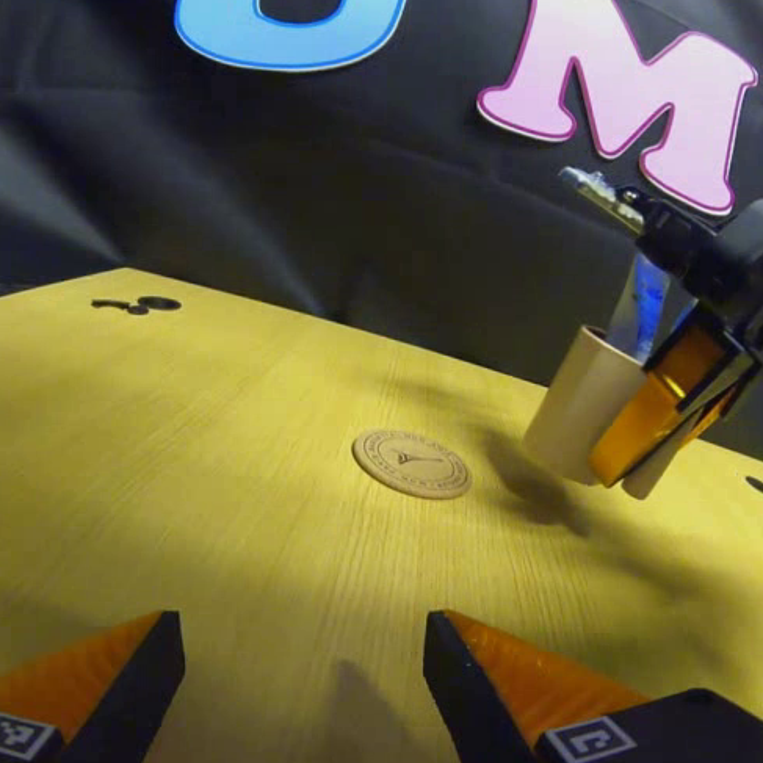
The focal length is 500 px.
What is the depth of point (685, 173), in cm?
43.1
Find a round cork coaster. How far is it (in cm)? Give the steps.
Pixel: (414, 462)
Opposite edges: (352, 444), (471, 484)
Span in pixels = √((471 − 352)² + (484 − 444)²) = 126 px
Real span ≈ 9.2 cm
Distance from the camera = focal length × real span / span in pixels = 500 × 9.2 / 126 = 36.5 cm
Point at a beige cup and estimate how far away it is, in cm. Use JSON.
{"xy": [575, 383], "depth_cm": 28.8}
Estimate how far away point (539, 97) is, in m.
0.434
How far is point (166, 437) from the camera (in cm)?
30.3
